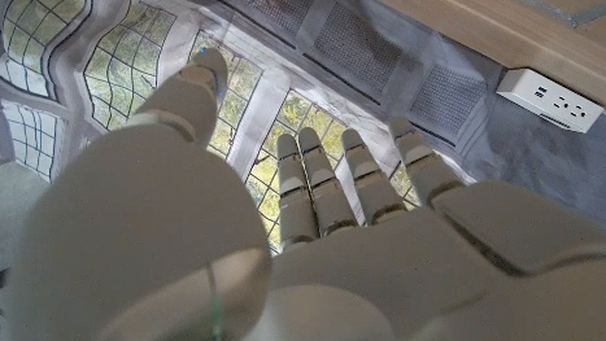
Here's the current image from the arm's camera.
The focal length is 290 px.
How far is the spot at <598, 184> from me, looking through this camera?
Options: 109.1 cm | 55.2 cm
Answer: 55.2 cm
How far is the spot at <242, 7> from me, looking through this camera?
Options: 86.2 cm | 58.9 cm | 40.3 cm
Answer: 58.9 cm
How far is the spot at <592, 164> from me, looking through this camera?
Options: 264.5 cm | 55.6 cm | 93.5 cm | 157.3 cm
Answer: 55.6 cm
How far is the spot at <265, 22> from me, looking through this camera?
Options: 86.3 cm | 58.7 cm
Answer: 58.7 cm
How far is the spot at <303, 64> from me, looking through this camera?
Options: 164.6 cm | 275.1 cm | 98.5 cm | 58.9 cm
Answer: 58.9 cm
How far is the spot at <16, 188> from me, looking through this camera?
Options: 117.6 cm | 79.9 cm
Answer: 117.6 cm
